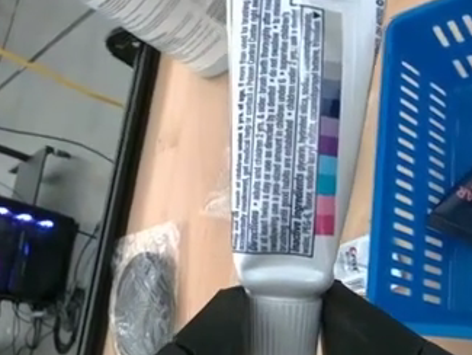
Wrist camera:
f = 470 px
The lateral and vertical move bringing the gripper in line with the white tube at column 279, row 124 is 2 mm left and 40 mm up.
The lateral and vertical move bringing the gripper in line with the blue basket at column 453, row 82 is 104 mm right and 37 mm up.
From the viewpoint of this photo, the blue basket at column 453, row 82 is 250 mm away.
